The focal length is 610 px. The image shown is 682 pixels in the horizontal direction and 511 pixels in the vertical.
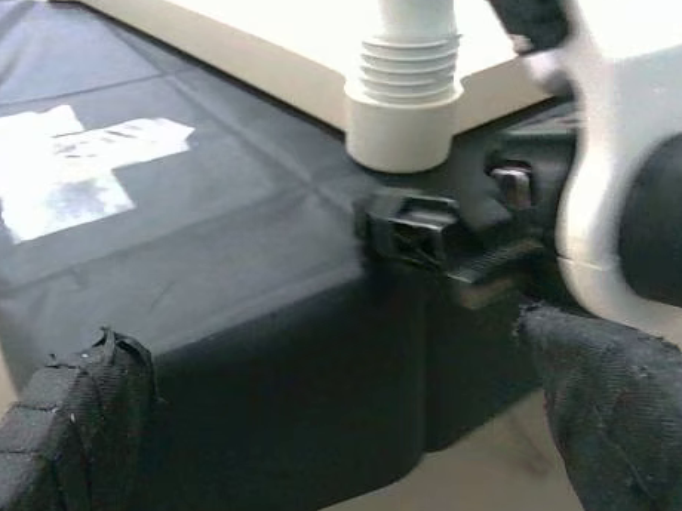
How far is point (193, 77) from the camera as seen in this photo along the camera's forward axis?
408 millimetres

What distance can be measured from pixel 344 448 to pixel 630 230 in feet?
0.474

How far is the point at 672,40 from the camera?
0.158m

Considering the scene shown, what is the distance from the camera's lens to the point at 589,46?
0.510 feet

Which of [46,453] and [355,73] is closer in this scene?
[46,453]

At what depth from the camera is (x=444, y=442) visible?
0.958ft

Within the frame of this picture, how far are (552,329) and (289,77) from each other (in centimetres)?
30.1

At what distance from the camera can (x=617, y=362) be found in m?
0.082

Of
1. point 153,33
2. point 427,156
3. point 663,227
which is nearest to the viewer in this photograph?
point 663,227

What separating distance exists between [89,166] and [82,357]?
236 millimetres

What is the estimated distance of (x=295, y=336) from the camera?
0.218m

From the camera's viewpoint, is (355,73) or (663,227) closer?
(663,227)

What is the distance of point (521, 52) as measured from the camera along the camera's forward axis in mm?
170

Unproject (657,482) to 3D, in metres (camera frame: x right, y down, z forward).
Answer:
(0.037, 0.027, 0.072)

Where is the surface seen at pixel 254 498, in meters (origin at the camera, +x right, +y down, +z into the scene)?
(-0.034, 0.095, 0.231)

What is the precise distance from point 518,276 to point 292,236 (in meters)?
0.090

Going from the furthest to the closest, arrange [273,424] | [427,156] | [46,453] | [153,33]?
[153,33] > [427,156] > [273,424] > [46,453]

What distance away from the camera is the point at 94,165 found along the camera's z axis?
0.297 meters

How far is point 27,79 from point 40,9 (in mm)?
195

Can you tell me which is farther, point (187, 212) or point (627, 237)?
point (187, 212)

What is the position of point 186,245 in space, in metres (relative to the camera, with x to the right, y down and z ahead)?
(-0.063, -0.004, 0.240)

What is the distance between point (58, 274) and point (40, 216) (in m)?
0.048

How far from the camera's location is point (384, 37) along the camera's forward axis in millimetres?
273
